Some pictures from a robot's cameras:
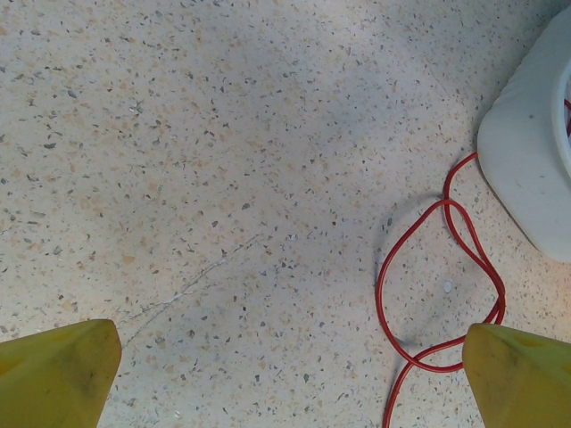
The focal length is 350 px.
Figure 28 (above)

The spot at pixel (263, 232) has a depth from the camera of 18.4cm.
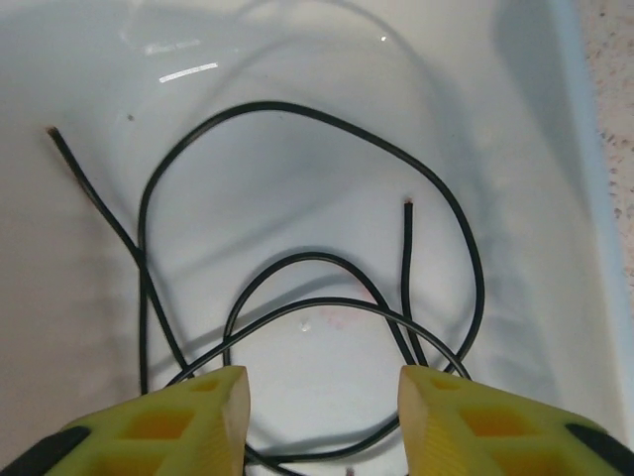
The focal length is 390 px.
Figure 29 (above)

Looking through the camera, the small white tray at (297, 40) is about 14.0cm away.
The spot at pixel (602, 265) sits 9.2cm from the camera.
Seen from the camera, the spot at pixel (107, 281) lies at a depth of 14.7cm.
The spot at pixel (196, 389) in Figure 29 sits 7.8cm from the camera.
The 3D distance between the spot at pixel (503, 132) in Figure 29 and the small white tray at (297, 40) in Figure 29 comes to 7.8cm.
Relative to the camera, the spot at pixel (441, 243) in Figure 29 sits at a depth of 15.1cm.
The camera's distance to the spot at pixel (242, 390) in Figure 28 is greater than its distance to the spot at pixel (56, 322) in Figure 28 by 2.7cm.
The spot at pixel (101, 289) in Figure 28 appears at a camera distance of 15.0cm.
